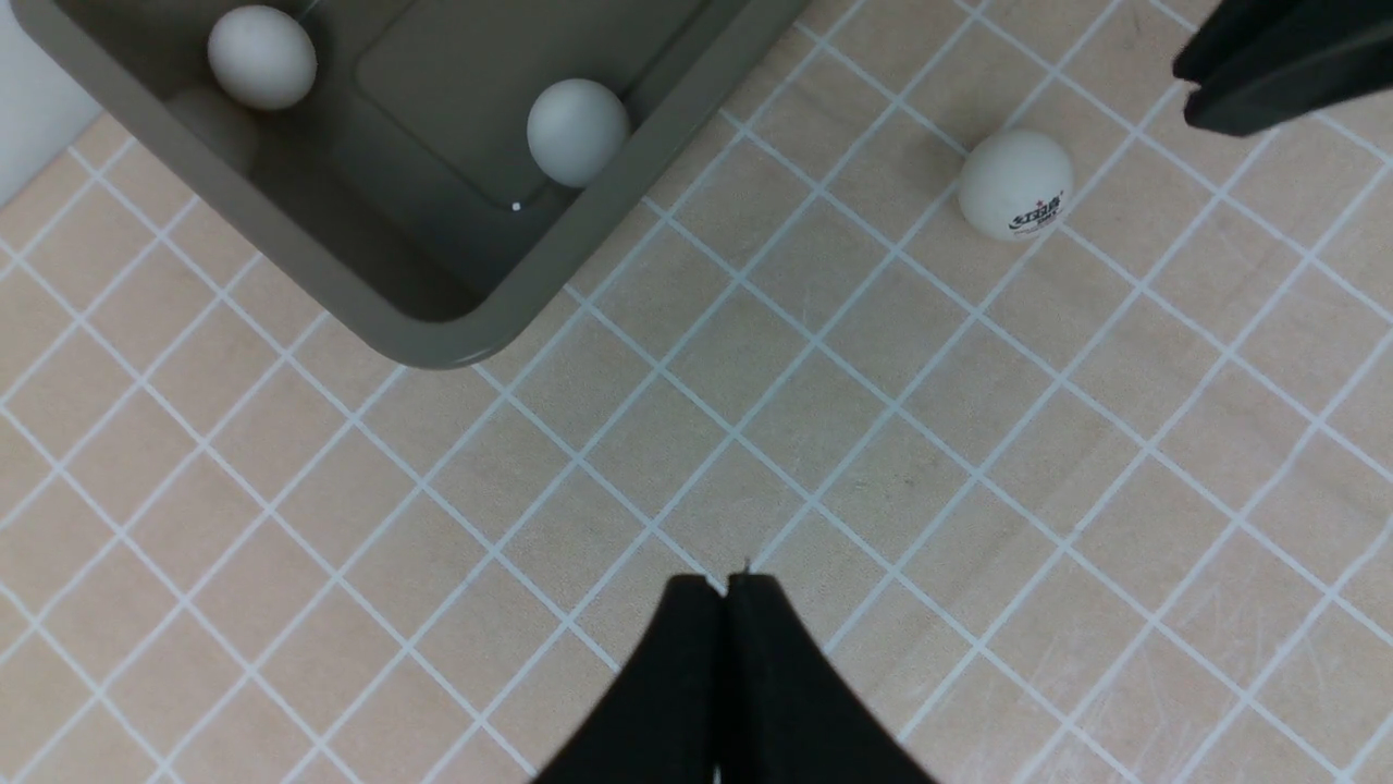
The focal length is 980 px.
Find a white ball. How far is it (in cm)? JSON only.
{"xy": [1018, 170], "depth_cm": 34.5}
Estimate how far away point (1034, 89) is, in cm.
38.8
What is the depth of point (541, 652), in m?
0.370
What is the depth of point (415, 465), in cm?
38.7
